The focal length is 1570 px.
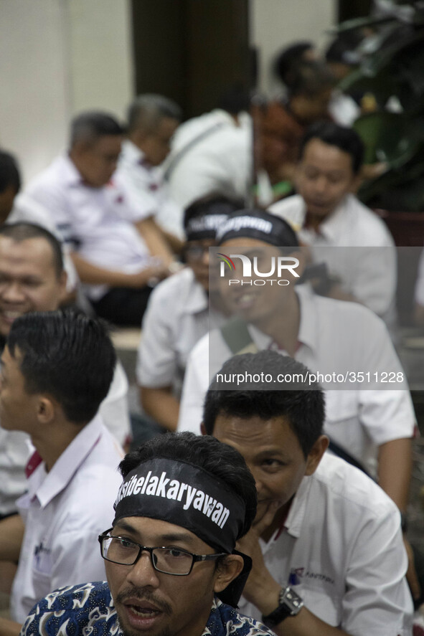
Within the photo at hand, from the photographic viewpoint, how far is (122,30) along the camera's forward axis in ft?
36.9

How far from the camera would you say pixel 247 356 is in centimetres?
277

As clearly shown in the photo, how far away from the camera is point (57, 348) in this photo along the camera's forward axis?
10.5 feet

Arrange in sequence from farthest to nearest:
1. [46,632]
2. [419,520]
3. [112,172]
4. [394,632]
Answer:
[112,172]
[419,520]
[394,632]
[46,632]

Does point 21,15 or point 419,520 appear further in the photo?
point 21,15

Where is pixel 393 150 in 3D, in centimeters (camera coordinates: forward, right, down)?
(764, 88, -81)

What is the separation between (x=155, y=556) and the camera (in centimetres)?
208

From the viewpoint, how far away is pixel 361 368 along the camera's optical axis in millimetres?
2912

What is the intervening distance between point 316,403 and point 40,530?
72cm

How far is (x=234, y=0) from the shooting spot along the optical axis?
1193cm

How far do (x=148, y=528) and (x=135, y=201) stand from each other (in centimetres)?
652

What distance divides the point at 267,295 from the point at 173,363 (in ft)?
8.64

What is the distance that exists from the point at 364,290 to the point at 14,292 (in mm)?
1338

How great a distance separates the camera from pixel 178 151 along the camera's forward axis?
32.4 feet

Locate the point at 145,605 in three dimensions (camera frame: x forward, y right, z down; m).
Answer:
(2.09, -0.09, 0.38)

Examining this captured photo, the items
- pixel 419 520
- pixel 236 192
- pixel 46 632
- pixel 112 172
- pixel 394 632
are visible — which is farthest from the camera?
pixel 236 192

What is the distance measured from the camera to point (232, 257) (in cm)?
272

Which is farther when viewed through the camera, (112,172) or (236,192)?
(236,192)

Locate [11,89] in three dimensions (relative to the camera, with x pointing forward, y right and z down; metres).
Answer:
(9.97, -1.27, -1.45)

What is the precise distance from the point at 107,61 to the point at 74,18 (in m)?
0.59

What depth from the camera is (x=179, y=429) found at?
12.6 feet

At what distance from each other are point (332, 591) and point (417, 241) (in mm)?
4034

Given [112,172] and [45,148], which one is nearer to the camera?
[112,172]
